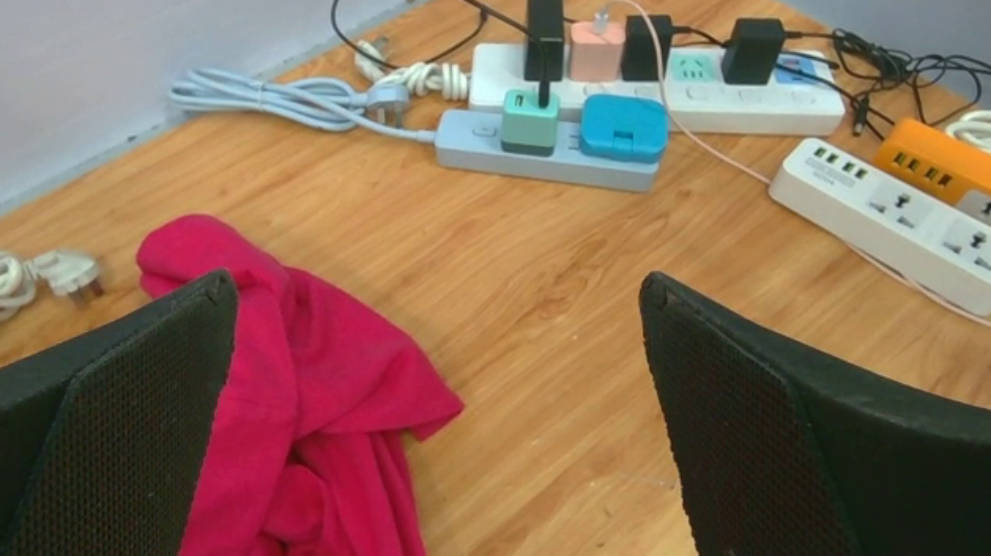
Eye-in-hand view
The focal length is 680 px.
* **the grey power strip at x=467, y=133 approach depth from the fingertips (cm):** 31
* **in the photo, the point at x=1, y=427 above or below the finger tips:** below
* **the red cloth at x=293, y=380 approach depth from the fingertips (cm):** 8
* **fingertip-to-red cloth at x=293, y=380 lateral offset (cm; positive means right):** -8
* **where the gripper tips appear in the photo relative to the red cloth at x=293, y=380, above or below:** above
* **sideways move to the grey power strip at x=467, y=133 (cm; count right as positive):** +2
